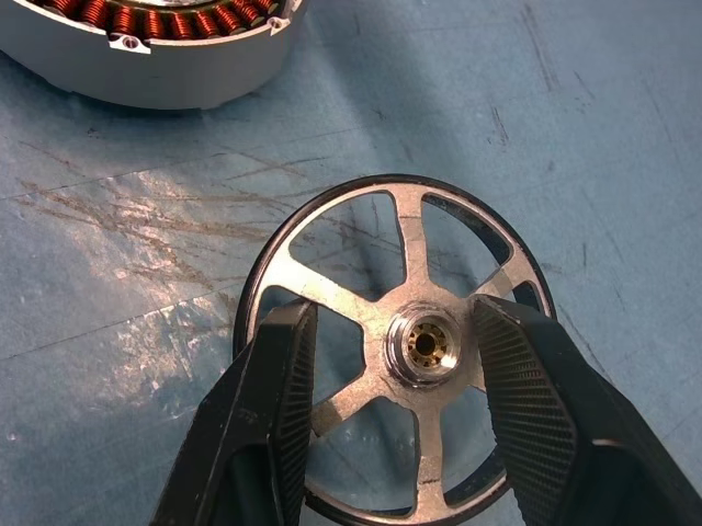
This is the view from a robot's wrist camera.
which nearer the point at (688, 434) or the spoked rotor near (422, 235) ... The spoked rotor near (422, 235).
